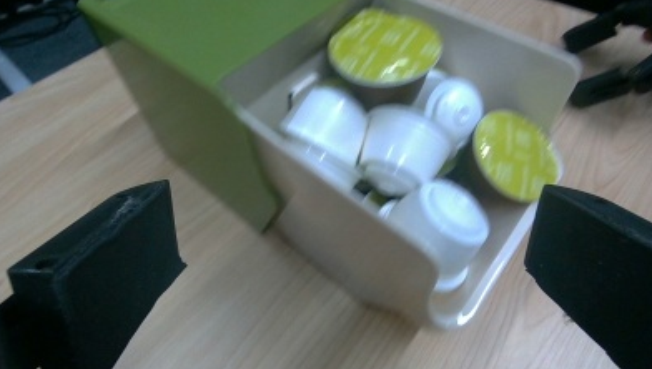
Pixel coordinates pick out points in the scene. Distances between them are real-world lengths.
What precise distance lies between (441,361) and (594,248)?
161 mm

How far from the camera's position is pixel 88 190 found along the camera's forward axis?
0.905ft

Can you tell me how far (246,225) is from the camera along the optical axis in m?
0.255

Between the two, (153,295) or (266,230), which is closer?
(153,295)

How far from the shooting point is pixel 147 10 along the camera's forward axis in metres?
0.194

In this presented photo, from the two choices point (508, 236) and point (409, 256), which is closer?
point (409, 256)

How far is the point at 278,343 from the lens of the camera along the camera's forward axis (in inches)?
8.27

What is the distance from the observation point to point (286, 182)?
16.7cm

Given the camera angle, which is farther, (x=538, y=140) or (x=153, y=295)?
(x=538, y=140)

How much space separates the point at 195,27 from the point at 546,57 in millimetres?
178

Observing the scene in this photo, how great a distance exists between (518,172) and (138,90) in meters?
0.228

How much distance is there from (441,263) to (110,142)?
0.946ft

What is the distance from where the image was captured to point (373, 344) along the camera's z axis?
20.9 cm

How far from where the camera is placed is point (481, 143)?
0.628ft

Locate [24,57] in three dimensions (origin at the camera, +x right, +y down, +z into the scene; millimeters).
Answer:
(-1203, -507, 1387)

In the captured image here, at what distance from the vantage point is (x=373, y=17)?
20.3 centimetres

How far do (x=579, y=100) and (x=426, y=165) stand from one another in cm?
21.0

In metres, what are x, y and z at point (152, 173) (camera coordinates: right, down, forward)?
(-0.140, -0.009, 0.285)

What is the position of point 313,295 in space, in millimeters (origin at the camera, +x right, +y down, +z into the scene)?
(-8, 70, 226)

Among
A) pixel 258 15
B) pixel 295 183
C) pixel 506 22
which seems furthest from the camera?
pixel 506 22

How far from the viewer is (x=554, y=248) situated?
7.9 centimetres

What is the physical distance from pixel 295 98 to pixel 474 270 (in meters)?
0.138

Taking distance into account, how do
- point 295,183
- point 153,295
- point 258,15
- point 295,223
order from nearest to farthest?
point 153,295, point 295,183, point 258,15, point 295,223
